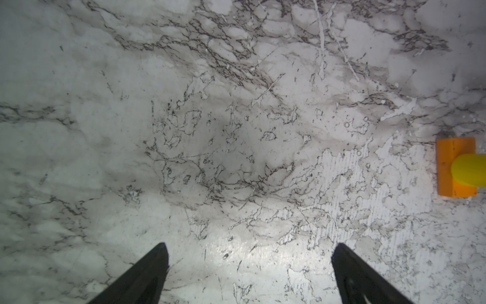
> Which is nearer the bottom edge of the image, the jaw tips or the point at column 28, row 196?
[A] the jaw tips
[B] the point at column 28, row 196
[A] the jaw tips
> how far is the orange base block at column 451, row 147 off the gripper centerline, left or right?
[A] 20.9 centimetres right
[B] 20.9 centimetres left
[A] 20.9 centimetres right
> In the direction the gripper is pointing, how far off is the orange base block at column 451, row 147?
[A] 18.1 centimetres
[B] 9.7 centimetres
[B] 9.7 centimetres
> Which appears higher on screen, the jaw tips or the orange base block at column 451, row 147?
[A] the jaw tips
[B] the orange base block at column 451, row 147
[B] the orange base block at column 451, row 147
